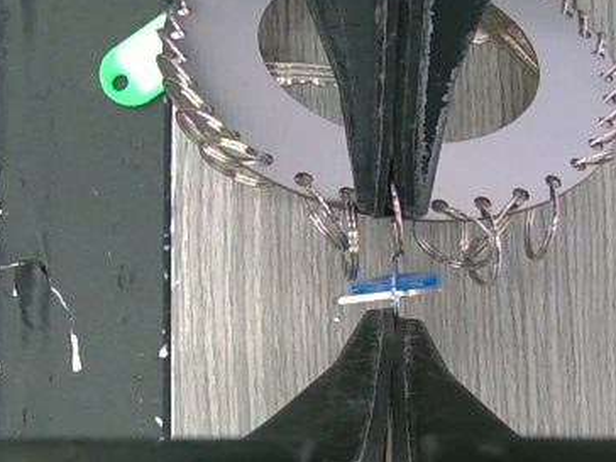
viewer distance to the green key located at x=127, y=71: 24 centimetres
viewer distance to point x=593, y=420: 23 centimetres
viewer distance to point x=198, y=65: 19 centimetres
